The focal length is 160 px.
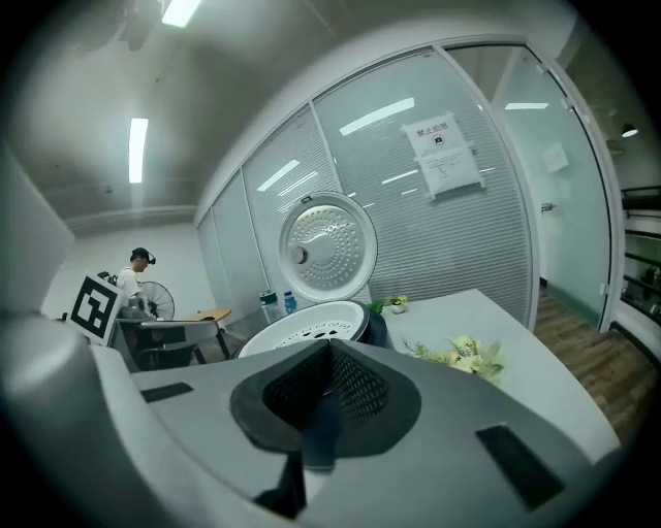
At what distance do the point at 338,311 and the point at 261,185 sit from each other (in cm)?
158.8

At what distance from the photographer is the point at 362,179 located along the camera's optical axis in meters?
0.934

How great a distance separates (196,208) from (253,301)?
2342mm

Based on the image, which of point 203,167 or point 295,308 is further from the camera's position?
point 203,167

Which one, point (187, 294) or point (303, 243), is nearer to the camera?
point (303, 243)

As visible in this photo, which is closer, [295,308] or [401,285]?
[295,308]

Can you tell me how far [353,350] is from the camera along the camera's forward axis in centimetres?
8.9

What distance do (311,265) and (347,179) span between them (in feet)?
2.761

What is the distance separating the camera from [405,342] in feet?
1.386

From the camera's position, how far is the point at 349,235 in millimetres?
340

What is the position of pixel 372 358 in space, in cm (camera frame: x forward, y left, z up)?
(7.7, -2.4, -5.3)

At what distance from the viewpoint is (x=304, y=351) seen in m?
0.087

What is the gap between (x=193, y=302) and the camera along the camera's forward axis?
2435 mm

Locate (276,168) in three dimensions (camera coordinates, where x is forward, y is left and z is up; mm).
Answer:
(1284, 483, 888)

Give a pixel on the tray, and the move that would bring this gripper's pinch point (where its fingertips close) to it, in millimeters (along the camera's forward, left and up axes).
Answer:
(307,328), offset (230, 40, -95)

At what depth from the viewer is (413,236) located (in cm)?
85.5

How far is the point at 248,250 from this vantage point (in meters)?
1.734

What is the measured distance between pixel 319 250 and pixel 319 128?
1.178 meters
